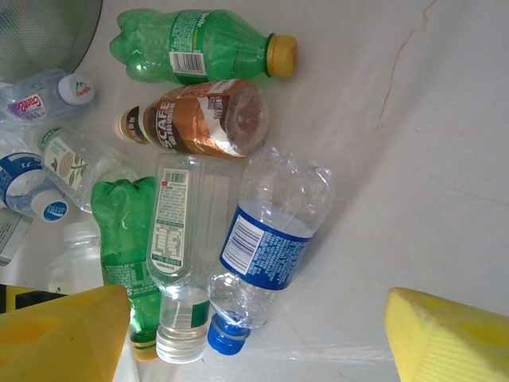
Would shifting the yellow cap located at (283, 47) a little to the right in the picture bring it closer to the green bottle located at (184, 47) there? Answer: no
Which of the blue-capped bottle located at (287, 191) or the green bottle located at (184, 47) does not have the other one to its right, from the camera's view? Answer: the blue-capped bottle
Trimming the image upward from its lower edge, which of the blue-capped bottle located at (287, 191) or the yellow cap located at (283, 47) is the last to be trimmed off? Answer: the yellow cap
